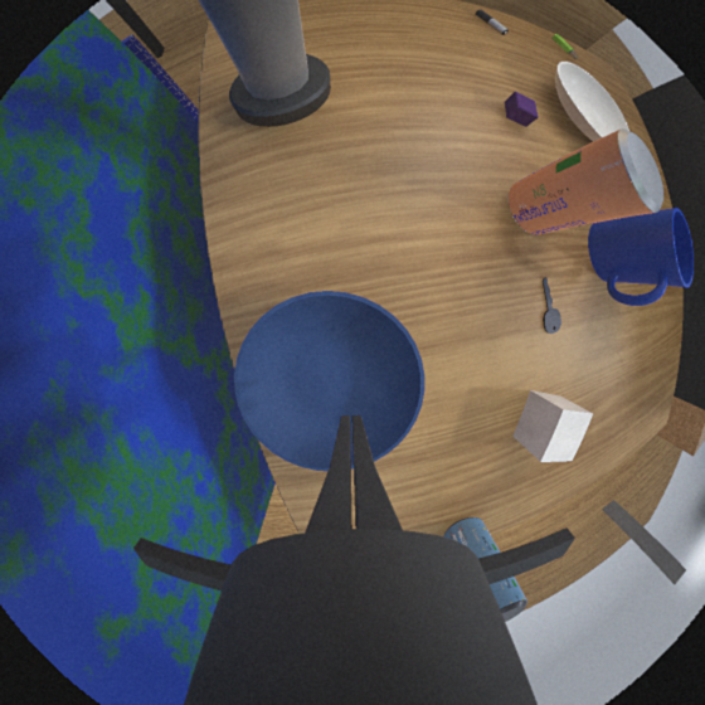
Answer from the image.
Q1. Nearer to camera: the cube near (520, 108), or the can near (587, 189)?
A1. The can.

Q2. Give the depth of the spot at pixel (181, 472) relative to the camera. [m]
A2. About 0.241 metres.

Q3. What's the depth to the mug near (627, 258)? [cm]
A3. About 14.7 centimetres.

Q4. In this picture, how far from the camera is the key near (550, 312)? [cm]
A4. About 20.6 centimetres.

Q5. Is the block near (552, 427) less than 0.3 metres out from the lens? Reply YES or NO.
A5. YES.

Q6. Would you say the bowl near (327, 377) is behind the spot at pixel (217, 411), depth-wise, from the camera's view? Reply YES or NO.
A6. NO.

